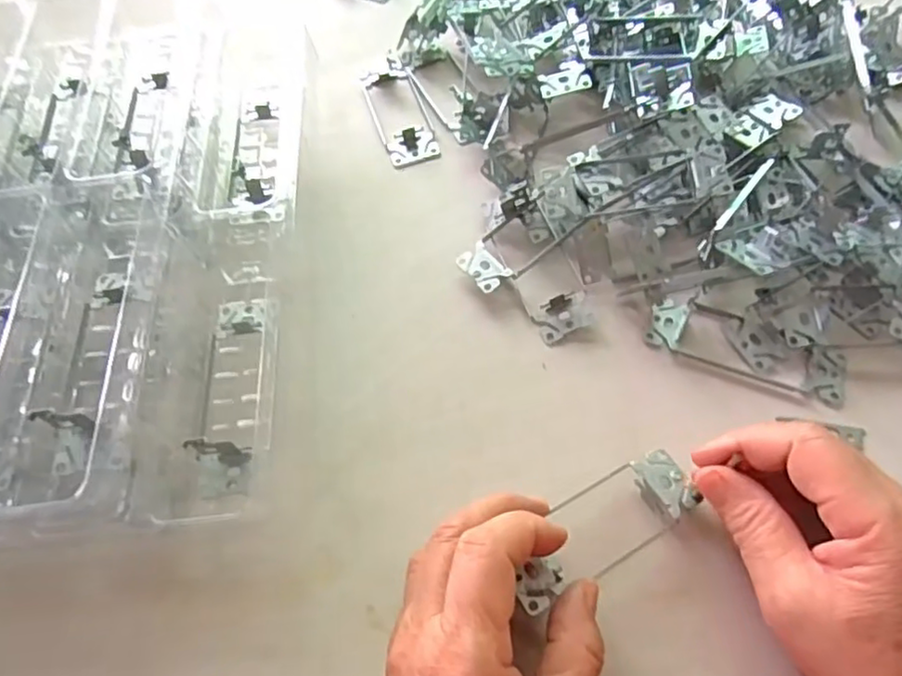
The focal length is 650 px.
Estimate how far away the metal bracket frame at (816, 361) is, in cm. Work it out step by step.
Endpoints: (652, 316), (844, 380)
True span: about 11.2 cm
Span in pixels = sqrt((844 - 652)^2 + (380 - 316)^2) = 202 px
Distance from the camera = focal length * true span / span in pixels = 650 * 11.2 / 202 = 36.0 cm
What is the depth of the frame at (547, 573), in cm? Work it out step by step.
Endpoints: (516, 594), (686, 473)
True span: about 10.0 cm
Span in pixels = sqrt((686 - 516)^2 + (594 - 473)^2) = 209 px
Distance from the camera = focal length * true span / span in pixels = 650 * 10.0 / 209 = 31.1 cm
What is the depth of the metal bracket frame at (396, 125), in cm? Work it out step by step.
Endpoints: (381, 70), (418, 163)
True span: about 7.3 cm
Span in pixels = sqrt((418 - 381)^2 + (163 - 70)^2) = 100 px
Distance from the camera = focal length * true span / span in pixels = 650 * 7.3 / 100 = 47.5 cm
